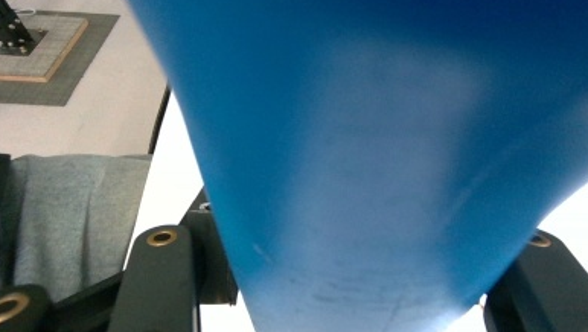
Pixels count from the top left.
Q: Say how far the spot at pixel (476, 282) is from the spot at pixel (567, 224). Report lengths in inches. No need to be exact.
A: 10 inches
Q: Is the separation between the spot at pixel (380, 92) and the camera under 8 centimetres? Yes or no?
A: Yes
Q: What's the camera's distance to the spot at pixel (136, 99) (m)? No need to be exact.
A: 1.21 metres
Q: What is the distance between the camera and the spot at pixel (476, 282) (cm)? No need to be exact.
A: 7 centimetres
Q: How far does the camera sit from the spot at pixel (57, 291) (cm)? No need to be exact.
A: 30 centimetres
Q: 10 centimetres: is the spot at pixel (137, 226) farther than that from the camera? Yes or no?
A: Yes
